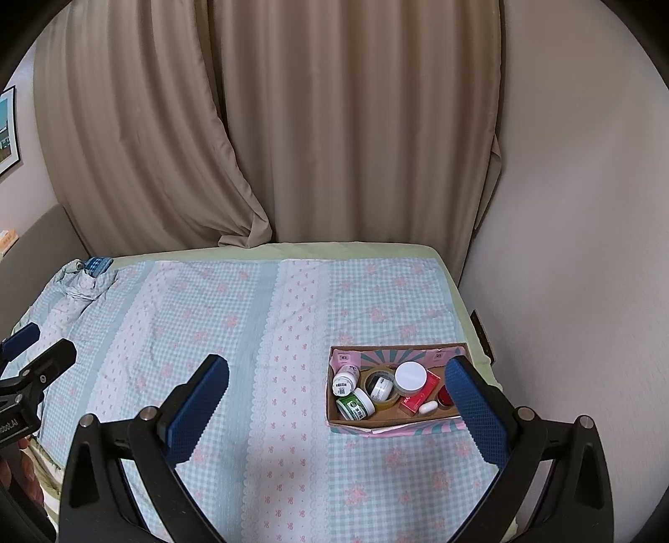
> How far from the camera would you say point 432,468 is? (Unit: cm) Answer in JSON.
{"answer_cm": 39.8}
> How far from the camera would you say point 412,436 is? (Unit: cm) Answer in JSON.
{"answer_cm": 46.0}
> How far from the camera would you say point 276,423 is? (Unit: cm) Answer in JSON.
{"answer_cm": 49.2}
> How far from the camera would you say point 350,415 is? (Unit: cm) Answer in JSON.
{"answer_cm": 45.4}
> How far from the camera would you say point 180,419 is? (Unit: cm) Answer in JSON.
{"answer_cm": 6.3}
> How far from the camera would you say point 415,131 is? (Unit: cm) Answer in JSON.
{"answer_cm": 70.3}
